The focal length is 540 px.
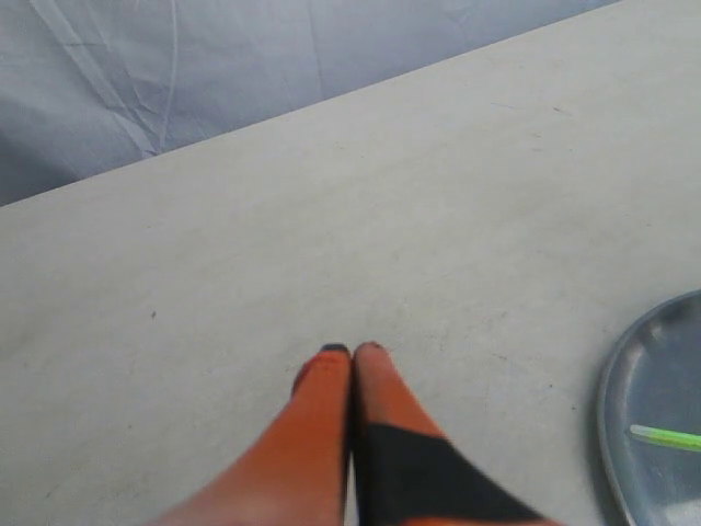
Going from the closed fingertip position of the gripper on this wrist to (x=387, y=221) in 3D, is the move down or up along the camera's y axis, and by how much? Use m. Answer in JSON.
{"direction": "up", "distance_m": 0.048}

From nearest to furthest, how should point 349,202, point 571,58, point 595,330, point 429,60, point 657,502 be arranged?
1. point 657,502
2. point 595,330
3. point 349,202
4. point 571,58
5. point 429,60

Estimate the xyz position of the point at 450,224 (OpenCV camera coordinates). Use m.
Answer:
(0.091, -0.013, 0.482)

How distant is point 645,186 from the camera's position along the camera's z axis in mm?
494

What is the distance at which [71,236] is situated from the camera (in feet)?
1.72

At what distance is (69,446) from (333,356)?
1.071ft

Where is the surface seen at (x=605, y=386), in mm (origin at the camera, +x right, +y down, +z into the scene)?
(161, 92, 341)

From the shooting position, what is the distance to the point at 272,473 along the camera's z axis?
0.07m

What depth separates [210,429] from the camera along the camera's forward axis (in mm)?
356

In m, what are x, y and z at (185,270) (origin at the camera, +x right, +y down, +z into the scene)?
(-0.143, 0.027, 0.473)

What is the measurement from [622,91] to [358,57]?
364 mm

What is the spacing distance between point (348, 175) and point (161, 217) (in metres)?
0.19

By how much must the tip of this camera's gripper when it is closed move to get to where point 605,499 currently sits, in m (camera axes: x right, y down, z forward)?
(0.140, 0.112, 0.181)

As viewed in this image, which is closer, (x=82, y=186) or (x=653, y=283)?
(x=653, y=283)

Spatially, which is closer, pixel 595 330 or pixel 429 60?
pixel 595 330

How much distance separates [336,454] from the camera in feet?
0.25

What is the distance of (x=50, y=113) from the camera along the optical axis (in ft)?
2.24

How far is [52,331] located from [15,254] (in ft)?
0.40

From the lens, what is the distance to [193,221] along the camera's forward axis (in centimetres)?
52.2

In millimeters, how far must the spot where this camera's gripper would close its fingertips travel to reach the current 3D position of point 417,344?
277

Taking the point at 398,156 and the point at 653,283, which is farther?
the point at 398,156

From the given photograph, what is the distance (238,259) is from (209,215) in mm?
76

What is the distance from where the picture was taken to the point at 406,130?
60.7 cm

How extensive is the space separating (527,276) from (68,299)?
0.38m

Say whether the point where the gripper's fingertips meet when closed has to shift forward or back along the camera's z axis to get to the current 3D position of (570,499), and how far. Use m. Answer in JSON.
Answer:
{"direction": "forward", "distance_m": 0.183}

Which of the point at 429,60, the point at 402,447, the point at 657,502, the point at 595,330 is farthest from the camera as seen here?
the point at 429,60

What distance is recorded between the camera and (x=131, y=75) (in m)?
0.70
